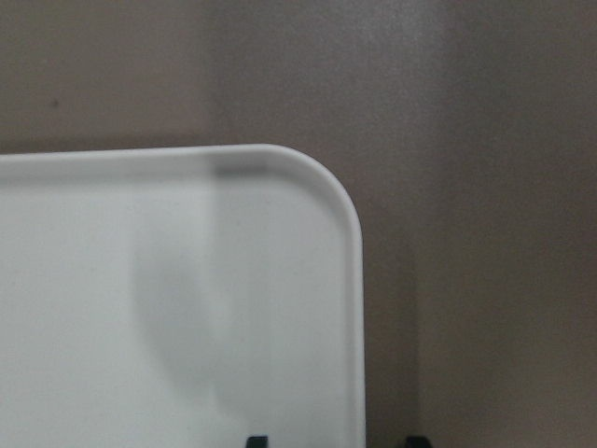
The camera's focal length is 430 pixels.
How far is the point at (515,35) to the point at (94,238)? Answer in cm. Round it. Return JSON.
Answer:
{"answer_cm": 17}
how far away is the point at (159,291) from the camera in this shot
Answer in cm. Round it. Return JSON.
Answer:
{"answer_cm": 16}
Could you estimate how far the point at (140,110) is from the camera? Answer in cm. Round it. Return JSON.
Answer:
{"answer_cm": 16}
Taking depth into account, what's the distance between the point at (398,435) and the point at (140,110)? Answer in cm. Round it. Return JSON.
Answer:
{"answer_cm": 15}
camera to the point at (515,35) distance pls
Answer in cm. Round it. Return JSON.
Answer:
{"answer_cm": 15}
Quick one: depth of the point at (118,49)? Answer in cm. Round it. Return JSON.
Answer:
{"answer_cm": 17}
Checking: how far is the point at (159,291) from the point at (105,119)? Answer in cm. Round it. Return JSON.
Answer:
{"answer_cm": 7}
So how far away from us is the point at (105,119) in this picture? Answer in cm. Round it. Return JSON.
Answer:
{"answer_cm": 17}
